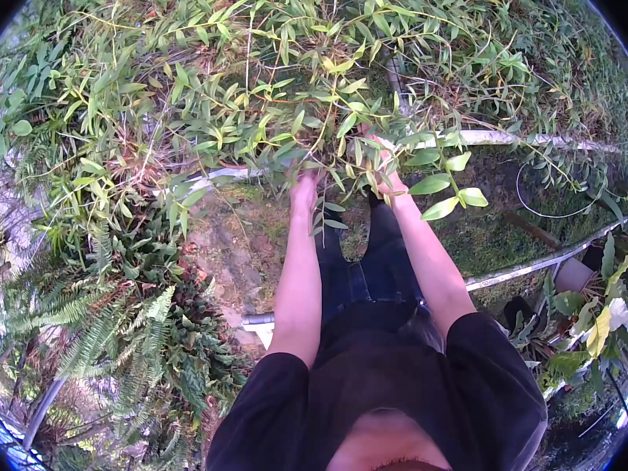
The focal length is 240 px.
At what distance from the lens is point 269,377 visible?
27.3 cm

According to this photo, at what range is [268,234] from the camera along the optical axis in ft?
4.403

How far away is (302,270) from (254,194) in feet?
2.999

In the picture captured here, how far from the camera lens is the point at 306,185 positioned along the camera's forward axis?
19.82 inches

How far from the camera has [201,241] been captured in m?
1.347

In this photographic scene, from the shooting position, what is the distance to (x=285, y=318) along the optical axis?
15.38 inches

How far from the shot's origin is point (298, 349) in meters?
0.362

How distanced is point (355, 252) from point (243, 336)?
3.392 feet

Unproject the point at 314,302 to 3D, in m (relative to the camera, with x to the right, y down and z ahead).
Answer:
(0.000, 0.120, 0.422)

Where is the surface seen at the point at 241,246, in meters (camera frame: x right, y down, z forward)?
(-0.424, 0.065, 1.371)

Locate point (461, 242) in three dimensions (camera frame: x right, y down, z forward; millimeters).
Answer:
(1011, 42, 1440)

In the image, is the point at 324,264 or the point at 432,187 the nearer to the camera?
the point at 432,187

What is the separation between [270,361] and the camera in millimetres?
315

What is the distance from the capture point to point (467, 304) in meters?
0.349

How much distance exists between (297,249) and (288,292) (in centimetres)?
8.9

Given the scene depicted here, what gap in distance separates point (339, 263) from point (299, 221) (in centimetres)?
20.6

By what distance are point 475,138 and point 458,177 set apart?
687 mm

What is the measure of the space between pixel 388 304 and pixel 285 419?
35.5 centimetres

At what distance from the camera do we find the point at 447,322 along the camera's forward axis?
1.157ft
